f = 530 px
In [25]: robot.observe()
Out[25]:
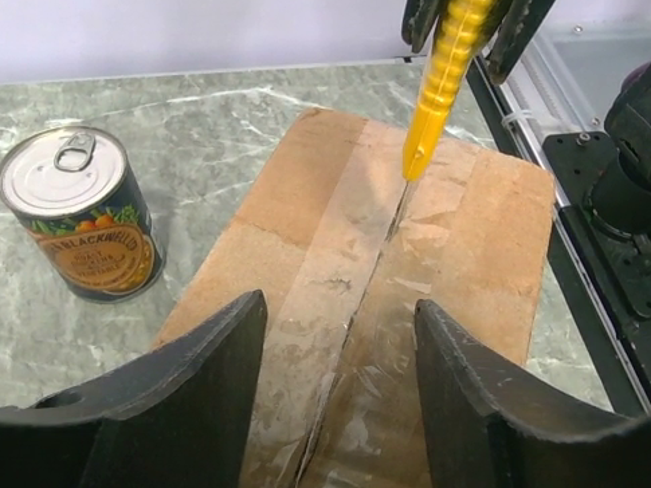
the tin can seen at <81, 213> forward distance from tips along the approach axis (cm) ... 12.5
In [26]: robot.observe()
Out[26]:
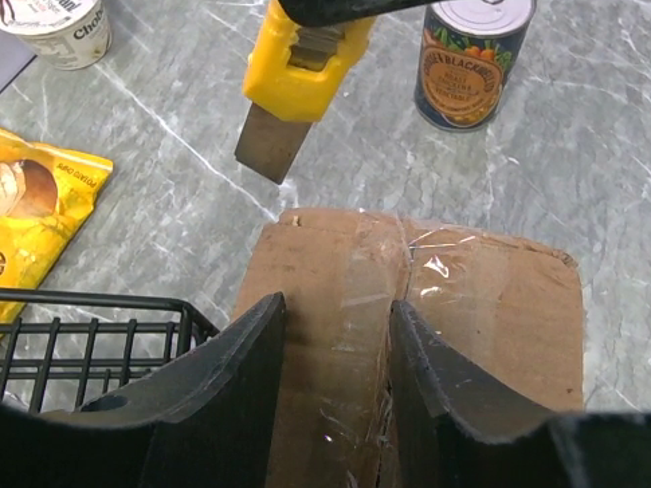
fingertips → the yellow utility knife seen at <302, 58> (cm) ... 6.8
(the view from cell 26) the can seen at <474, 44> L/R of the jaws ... right
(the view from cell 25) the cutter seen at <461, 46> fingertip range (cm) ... 7.8
